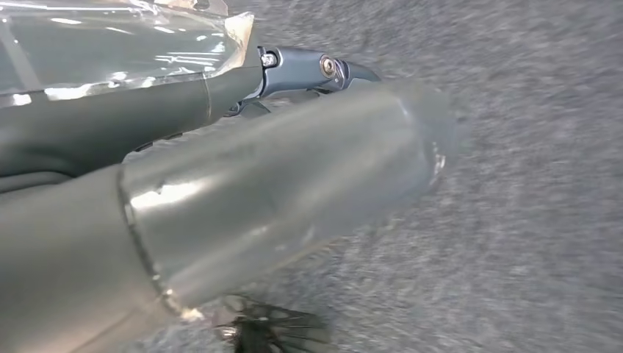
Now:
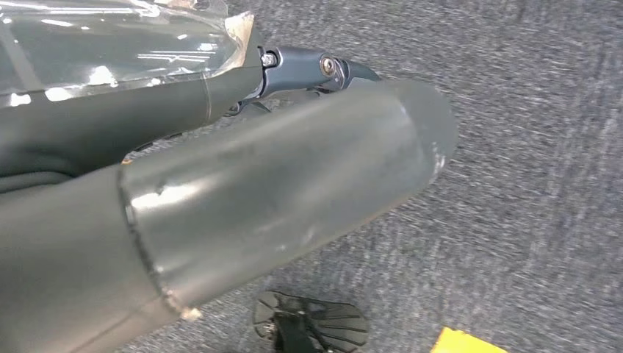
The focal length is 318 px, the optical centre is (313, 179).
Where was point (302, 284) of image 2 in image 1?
[279, 300]
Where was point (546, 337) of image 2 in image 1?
out of view
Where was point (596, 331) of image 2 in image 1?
out of view
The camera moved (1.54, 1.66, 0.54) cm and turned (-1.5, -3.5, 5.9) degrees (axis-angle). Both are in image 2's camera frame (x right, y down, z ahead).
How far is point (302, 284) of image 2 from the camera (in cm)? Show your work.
Same point in image 1: (279, 300)
Lens distortion: small
Without the rotation = (279, 300) rotated by (1.5, 3.5, -5.9) degrees = (311, 292)
Disparity in x = 311 - 302 = 9 px, too small to triangulate
Depth by eye ~ 55.9 cm
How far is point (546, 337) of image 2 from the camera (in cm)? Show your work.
Same point in image 1: out of view, so can't triangulate
Depth by eye ~ 51.1 cm
